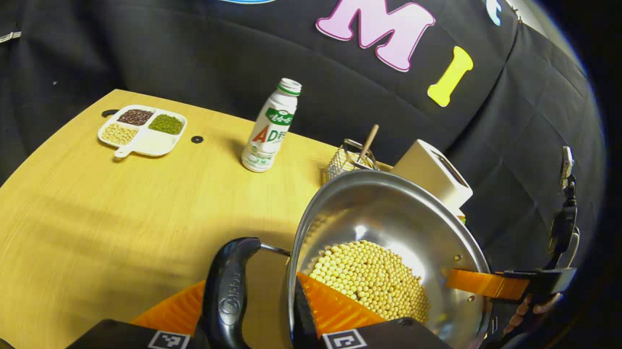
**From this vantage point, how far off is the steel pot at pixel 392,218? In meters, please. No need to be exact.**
0.27 m

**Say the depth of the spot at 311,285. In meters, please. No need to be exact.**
0.12 m

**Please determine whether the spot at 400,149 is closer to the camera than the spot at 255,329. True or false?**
False

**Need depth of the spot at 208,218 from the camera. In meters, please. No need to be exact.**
0.31 m

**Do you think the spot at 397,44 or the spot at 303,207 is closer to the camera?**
The spot at 303,207

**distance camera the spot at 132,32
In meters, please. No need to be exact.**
0.35 m

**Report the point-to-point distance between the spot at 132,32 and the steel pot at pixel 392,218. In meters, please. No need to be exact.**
0.72 m

